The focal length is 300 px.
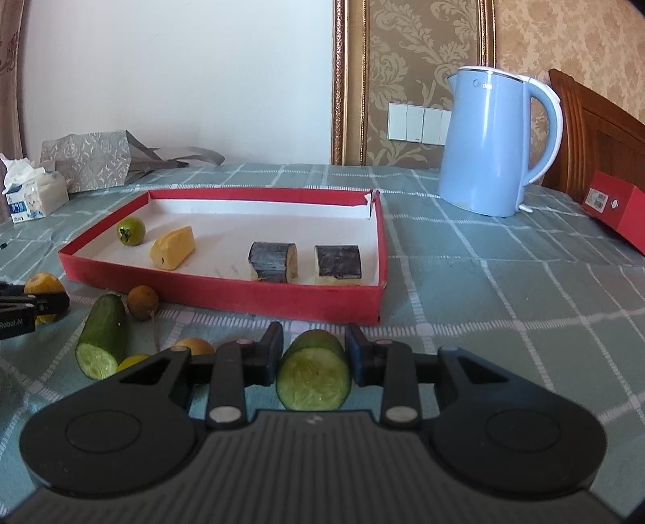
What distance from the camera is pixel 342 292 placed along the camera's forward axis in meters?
0.191

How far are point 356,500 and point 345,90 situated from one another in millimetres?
706

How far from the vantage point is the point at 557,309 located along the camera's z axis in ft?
0.693

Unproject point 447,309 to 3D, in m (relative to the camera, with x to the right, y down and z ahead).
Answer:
(0.108, 0.044, 0.222)

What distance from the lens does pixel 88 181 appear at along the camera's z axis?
0.494m

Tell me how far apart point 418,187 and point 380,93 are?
0.925 feet

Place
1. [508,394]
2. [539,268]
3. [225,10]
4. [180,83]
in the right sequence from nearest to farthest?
[508,394], [539,268], [225,10], [180,83]

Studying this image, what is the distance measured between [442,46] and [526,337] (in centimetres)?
67.9

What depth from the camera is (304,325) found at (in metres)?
0.211

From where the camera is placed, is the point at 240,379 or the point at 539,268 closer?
the point at 240,379

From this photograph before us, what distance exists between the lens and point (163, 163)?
0.647 meters

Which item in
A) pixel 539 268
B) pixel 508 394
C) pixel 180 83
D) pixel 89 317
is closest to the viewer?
pixel 508 394

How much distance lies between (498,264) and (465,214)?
0.143 m

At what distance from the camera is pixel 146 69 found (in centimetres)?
66.3

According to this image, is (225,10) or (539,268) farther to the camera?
(225,10)

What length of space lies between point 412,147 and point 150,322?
66.8 cm

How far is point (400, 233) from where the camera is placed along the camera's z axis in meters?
0.340

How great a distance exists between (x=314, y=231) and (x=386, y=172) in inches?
12.61

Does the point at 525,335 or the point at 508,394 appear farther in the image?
the point at 525,335

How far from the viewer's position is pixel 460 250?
1.016 ft

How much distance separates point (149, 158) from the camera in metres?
0.583

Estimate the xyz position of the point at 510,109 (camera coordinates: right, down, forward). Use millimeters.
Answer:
(294, -217, 337)

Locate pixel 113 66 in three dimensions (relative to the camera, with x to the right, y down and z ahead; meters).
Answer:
(-0.627, -0.592, 0.646)
